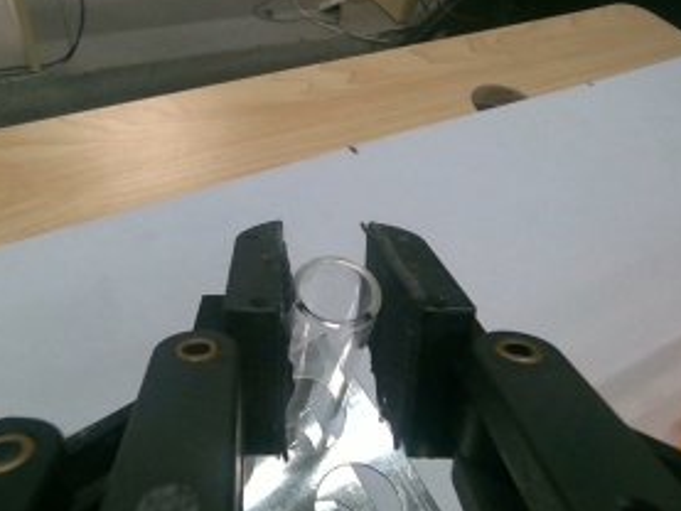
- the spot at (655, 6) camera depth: 45.6 inches
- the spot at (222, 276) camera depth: 8.8 inches
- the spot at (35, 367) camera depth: 7.1 inches
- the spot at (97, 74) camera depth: 53.6 inches
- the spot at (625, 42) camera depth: 19.3 inches
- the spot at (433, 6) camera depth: 67.2 inches
